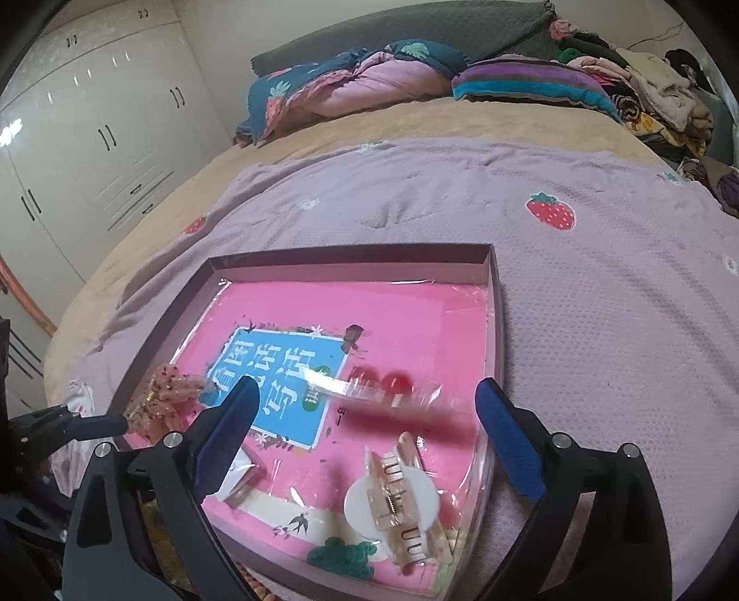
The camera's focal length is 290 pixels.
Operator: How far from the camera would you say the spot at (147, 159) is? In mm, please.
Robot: It's about 1541 mm away.
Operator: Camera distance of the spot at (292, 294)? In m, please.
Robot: Somewhere near 0.263 m.
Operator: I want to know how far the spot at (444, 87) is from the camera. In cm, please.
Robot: Estimated at 86.1 cm.
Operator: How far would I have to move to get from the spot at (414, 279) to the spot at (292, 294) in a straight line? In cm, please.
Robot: The distance is about 11.6 cm.
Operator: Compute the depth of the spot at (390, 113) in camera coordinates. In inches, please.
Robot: Roughly 32.1 in.
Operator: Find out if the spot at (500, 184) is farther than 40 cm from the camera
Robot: no
